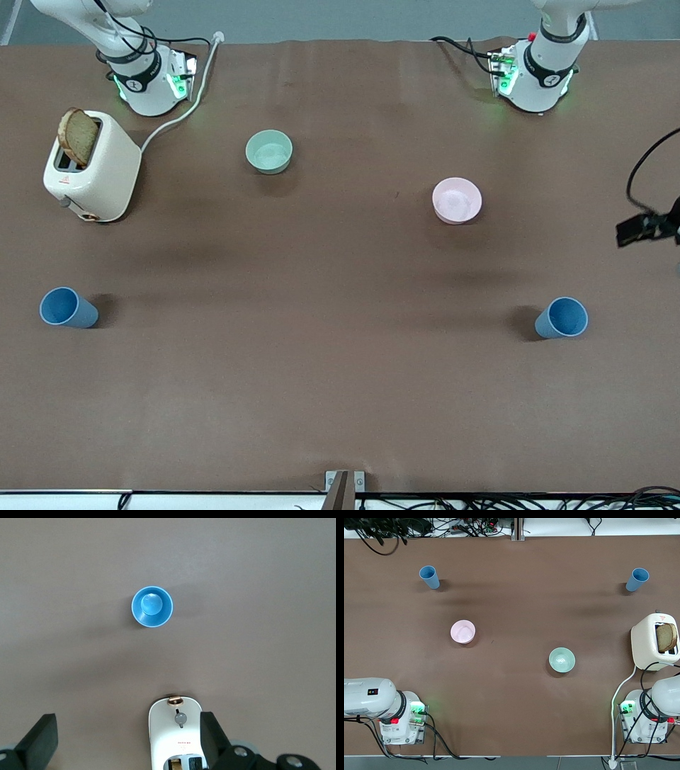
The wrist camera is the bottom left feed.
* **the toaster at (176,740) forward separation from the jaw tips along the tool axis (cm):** 31.3
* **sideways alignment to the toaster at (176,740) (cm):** 7.9 right
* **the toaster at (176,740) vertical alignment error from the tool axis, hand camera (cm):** 21.0 down
